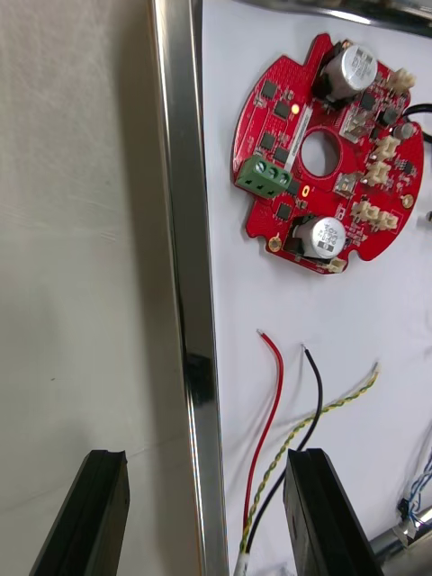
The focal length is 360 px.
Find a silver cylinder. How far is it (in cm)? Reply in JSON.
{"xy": [328, 237], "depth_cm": 12.9}
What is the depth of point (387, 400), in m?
0.215
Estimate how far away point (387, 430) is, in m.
0.222
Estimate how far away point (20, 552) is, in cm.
13.2
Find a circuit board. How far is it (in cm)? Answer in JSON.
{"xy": [274, 122], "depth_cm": 13.2}
